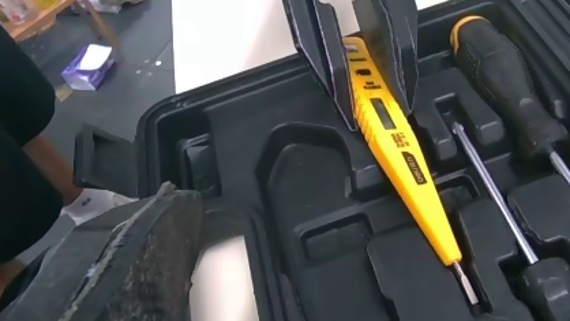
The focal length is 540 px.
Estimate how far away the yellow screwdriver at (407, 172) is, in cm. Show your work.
Physical size: about 1.5 cm
Edge pixels: (390, 181), (424, 164)
Size in pixels = sqrt((424 - 390)^2 + (181 - 164)^2) = 38 px
Distance = focal length * physical size / size in pixels = 540 * 1.5 / 38 = 21.3 cm
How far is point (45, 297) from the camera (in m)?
0.060
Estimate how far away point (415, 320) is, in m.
0.178
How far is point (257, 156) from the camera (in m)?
0.234
